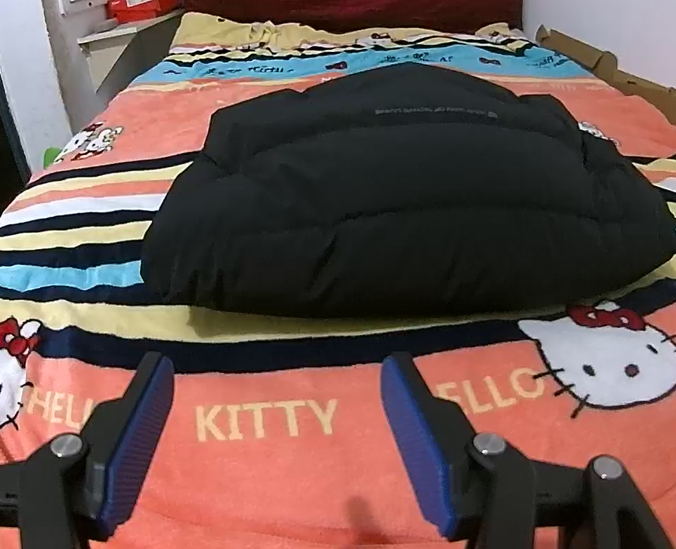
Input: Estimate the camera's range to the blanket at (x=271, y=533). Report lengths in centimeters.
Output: 21.6 centimetres.
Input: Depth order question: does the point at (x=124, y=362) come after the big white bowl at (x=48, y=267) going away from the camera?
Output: No big white bowl in view.
